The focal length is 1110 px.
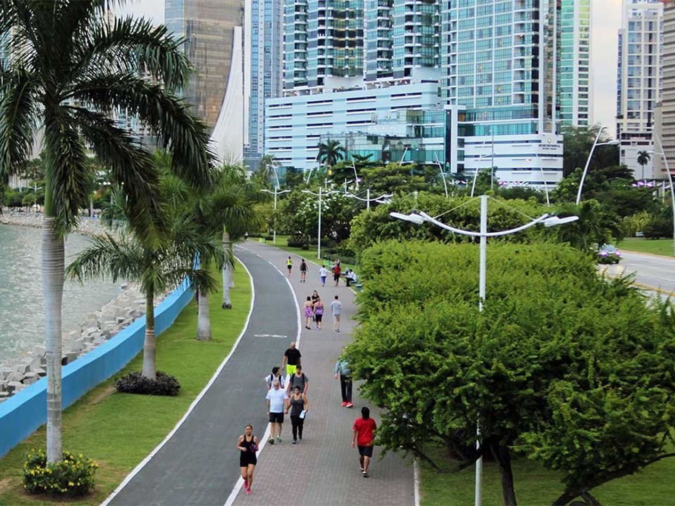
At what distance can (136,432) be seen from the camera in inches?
917

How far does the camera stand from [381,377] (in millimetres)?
17594

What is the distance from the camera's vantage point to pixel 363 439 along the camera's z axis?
2030 centimetres

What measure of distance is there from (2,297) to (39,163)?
41189mm

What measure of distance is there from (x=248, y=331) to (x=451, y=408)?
24219 millimetres

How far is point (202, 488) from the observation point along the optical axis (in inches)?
767

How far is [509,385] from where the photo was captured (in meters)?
17.0

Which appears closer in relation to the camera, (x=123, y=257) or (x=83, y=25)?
(x=83, y=25)

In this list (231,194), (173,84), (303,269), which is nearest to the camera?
(173,84)

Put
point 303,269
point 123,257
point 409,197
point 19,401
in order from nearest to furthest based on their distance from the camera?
point 19,401 → point 123,257 → point 409,197 → point 303,269

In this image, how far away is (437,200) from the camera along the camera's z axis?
48625 millimetres

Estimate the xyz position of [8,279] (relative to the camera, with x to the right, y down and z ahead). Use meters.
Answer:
(-21.70, 1.74, 73.12)

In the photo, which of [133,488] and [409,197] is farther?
[409,197]

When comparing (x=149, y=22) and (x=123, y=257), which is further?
(x=123, y=257)

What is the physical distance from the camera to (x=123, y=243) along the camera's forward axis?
89.3 feet

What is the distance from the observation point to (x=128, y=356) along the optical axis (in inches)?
1259

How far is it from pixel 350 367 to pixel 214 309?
28533 mm

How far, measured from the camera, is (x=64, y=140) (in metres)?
17.2

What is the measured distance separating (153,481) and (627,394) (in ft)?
28.2

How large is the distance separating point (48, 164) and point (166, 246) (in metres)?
8.44

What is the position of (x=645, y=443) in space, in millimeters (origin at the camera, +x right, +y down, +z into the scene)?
(4263, 2644, 15359)

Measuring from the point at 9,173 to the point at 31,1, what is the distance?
2.72 m

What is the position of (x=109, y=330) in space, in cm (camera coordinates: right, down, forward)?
(-821, 279, 3997)
